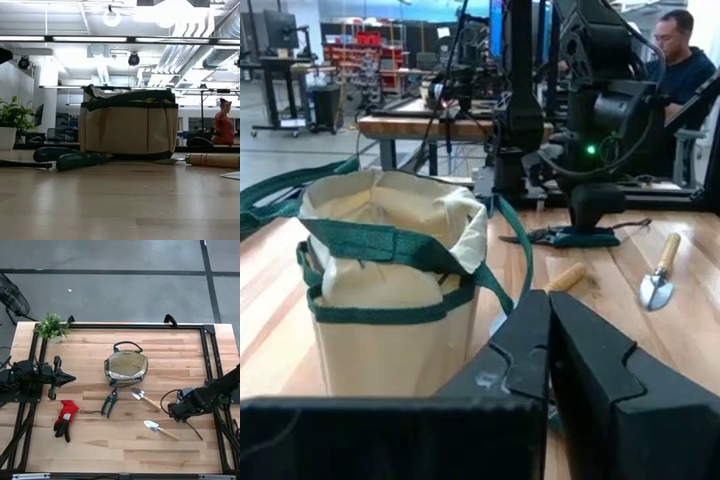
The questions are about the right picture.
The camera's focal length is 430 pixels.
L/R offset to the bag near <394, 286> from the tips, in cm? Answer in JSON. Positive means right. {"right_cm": -8}
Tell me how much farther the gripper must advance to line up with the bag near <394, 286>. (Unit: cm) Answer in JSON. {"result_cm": 12}
